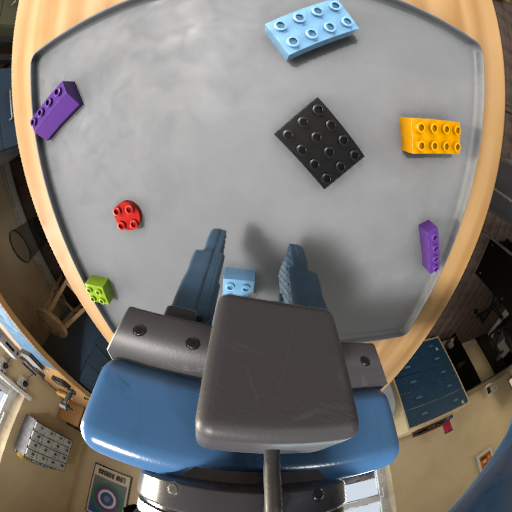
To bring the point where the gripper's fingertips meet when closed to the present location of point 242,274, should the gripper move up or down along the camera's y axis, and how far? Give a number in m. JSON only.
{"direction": "down", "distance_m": 0.021}

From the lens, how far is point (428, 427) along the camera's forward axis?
3.770 ft

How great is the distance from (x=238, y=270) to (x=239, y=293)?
2.4cm

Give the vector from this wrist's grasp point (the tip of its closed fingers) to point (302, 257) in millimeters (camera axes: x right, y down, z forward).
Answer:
(30, 3, -19)

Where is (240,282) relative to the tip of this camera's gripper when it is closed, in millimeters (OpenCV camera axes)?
(-14, 28, 67)

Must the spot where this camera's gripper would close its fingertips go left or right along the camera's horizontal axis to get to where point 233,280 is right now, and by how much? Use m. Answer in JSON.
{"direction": "left", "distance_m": 0.021}

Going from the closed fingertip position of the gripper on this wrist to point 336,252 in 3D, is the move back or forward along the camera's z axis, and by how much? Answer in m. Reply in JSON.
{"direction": "forward", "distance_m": 0.068}

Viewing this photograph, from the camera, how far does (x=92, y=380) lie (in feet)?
3.607

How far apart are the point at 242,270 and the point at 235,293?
0.083 feet

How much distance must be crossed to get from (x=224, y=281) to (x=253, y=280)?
2.9 cm

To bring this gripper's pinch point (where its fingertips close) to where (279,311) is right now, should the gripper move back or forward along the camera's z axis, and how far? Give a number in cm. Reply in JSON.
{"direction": "back", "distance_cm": 10.4}

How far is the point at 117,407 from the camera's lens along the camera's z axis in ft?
0.133

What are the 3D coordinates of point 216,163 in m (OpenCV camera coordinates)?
(-0.034, -0.079, 0.180)

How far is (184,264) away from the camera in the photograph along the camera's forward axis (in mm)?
239

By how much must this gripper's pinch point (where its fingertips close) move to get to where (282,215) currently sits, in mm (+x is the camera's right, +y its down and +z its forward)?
(26, -35, 47)

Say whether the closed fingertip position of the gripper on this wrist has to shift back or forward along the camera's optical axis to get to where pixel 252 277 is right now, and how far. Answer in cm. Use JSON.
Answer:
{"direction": "forward", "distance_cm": 7.2}

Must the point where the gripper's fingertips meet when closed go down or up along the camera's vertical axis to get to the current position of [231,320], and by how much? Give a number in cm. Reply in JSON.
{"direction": "down", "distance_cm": 1.6}

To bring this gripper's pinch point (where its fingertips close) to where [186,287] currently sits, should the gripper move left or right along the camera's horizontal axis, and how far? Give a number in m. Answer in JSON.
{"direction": "left", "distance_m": 0.029}

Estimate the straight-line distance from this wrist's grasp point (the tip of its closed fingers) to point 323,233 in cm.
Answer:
9.0

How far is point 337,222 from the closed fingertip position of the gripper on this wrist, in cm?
9.9
